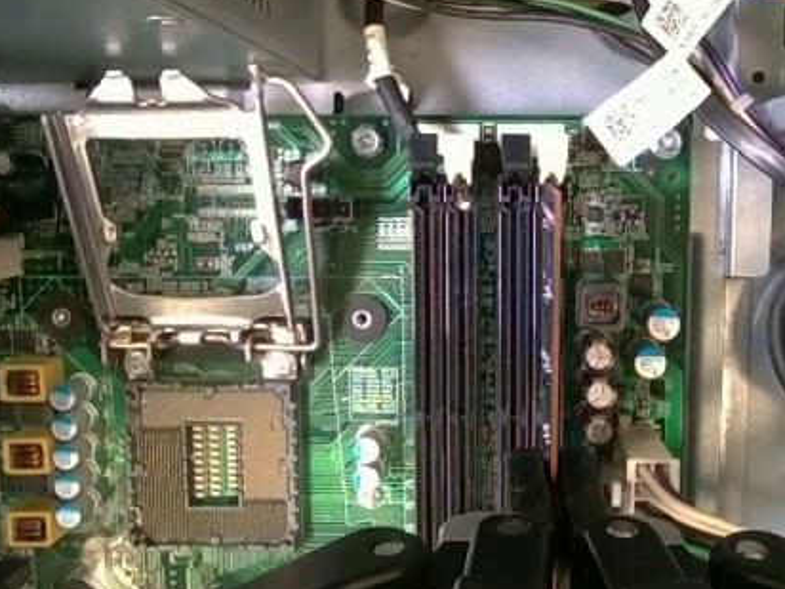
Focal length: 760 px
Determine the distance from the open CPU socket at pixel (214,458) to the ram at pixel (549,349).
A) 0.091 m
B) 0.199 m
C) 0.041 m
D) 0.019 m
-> A
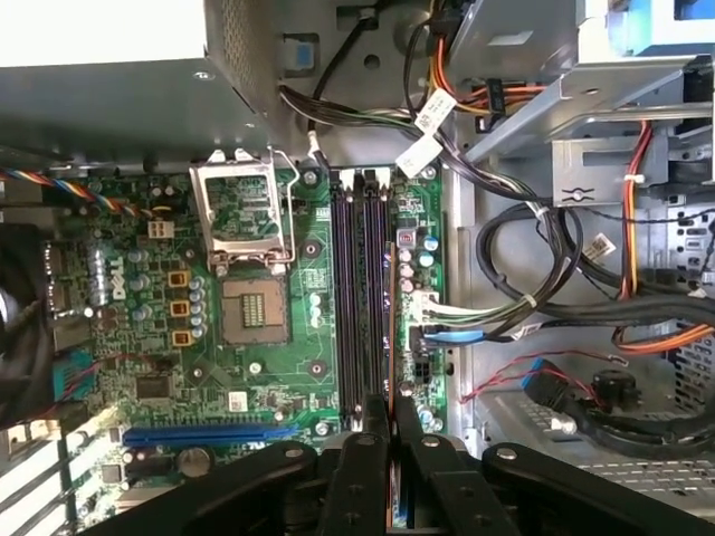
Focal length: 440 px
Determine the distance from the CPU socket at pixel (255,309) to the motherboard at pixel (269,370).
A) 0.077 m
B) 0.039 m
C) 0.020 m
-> B
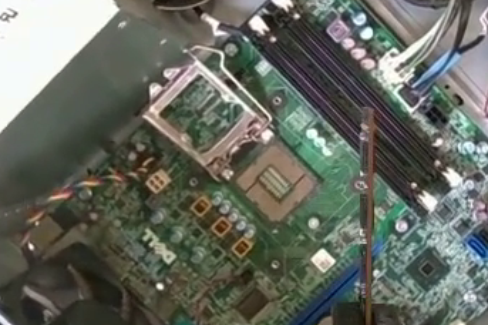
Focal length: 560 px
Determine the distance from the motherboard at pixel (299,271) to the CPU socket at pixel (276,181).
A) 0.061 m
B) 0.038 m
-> A
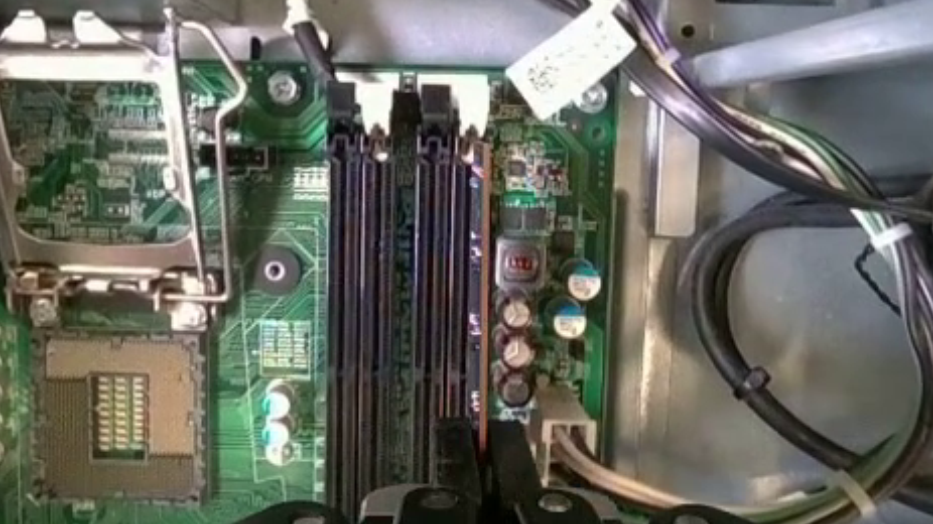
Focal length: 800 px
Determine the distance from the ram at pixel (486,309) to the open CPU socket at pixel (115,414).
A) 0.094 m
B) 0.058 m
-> A
